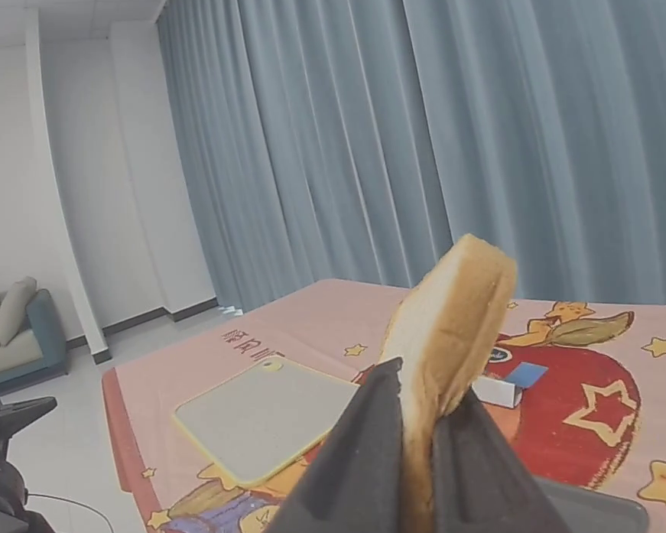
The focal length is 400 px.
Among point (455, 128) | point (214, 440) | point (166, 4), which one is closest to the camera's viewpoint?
point (214, 440)

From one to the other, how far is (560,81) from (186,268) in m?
3.57

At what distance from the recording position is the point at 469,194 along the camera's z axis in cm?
117.4

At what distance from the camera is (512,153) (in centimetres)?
101.7

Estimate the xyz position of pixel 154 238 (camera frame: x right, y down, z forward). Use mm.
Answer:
(-1644, -204, 3623)

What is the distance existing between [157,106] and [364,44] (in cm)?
290.6

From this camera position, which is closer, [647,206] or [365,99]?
[647,206]

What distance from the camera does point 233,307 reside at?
3597 millimetres

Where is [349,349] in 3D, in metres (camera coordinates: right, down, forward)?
(0.023, 0.134, 0.651)

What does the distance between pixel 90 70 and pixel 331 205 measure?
3.23 metres

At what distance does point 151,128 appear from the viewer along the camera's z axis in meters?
3.49

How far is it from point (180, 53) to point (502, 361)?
3.44 meters

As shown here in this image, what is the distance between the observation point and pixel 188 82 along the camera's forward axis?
9.640ft

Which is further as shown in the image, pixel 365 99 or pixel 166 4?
pixel 166 4

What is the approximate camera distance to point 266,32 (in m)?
1.84

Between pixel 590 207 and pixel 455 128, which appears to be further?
pixel 455 128

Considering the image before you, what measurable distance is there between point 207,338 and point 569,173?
3.125ft

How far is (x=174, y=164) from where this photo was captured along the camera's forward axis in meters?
3.62

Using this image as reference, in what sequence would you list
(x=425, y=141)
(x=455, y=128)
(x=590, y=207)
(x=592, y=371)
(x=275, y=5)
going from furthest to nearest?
(x=275, y=5)
(x=425, y=141)
(x=455, y=128)
(x=590, y=207)
(x=592, y=371)

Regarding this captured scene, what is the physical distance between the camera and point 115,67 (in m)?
3.27

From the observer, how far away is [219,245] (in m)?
3.34

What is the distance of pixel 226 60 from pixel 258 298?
5.496 feet

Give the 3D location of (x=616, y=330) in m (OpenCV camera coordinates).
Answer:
(0.348, 0.100, 0.429)
